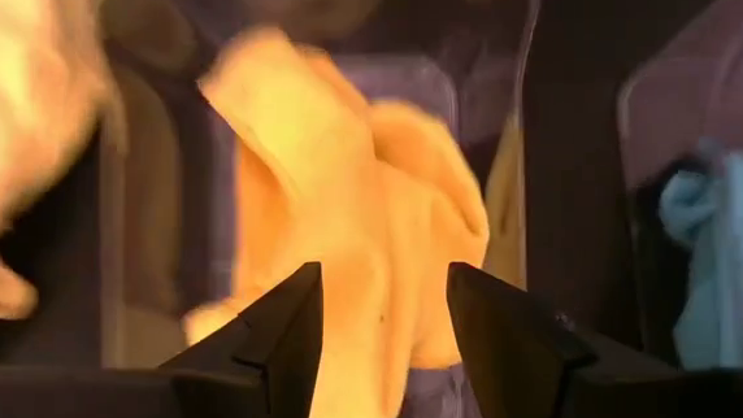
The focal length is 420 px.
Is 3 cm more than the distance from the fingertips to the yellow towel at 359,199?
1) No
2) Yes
1
